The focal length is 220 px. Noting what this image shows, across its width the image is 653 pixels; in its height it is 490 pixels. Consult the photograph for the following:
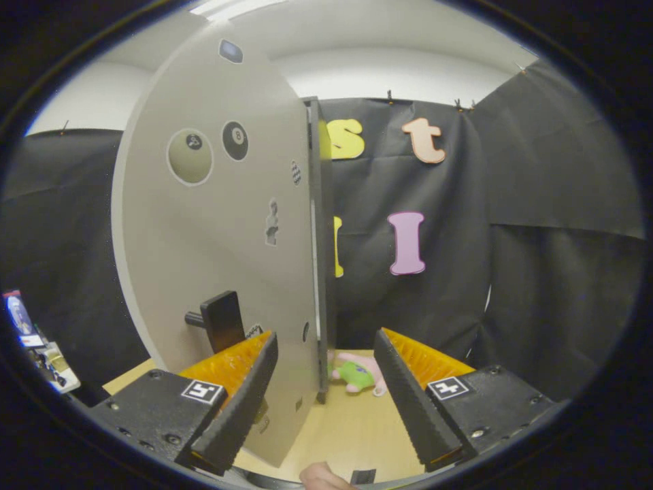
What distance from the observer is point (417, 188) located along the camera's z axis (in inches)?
34.98

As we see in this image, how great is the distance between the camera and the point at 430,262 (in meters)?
0.918

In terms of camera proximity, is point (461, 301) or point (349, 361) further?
point (461, 301)

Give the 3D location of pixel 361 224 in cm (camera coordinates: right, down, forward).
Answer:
(15.1, -9.9, 94.7)

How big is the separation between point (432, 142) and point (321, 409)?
4.162 feet

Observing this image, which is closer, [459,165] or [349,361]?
[349,361]

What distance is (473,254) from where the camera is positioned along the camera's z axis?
861 millimetres

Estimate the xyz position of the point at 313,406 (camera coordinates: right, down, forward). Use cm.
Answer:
(-3.3, 57.0, 51.4)

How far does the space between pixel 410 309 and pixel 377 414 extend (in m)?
0.595

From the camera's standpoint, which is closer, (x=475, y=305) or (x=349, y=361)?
(x=349, y=361)

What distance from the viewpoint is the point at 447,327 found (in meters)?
0.925

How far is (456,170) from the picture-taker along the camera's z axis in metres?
0.841

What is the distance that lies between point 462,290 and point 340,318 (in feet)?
1.979

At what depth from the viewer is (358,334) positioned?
1000 millimetres

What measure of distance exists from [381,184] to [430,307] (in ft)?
2.262

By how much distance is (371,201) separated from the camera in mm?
929

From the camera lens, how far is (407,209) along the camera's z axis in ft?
2.968
